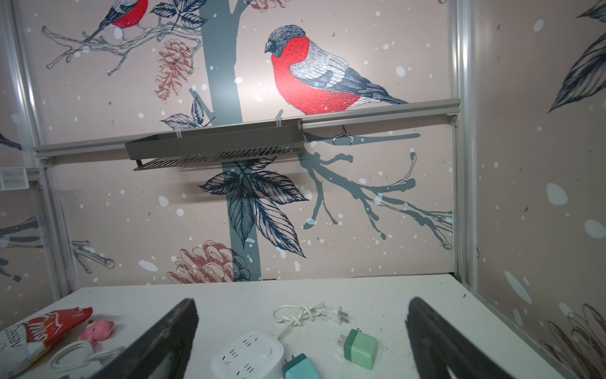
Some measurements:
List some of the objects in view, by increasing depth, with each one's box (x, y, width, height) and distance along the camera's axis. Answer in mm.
1. green power adapter: [338, 329, 40, 41], 340 mm
2. white power strip: [211, 329, 73, 50], 342 mm
3. pink pig toy: [79, 320, 36, 27], 436 mm
4. gray metal shelf: [125, 119, 179, 52], 452 mm

